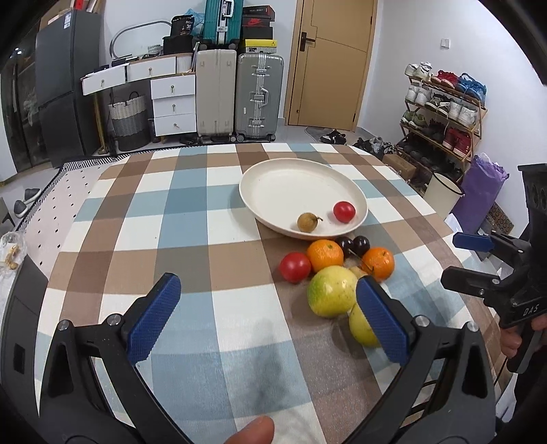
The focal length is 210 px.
Operator: Please identify which of the point at (322, 112) and the point at (269, 334) is nearest the camera.
Robot: The point at (269, 334)
Operator: As seen in the photo, which lies farther from the camera: the point at (265, 263) or the point at (266, 166)?
Robot: The point at (266, 166)
Operator: ok so the point at (162, 342) and the point at (410, 260), which one is further away from the camera in this shot
Robot: The point at (410, 260)
Operator: So how far away from us is the point at (316, 66) in this picture?
Robot: 2201 millimeters
Operator: What's the straight distance from the point at (322, 112) over to the point at (269, 334)?
Robot: 3023 millimeters
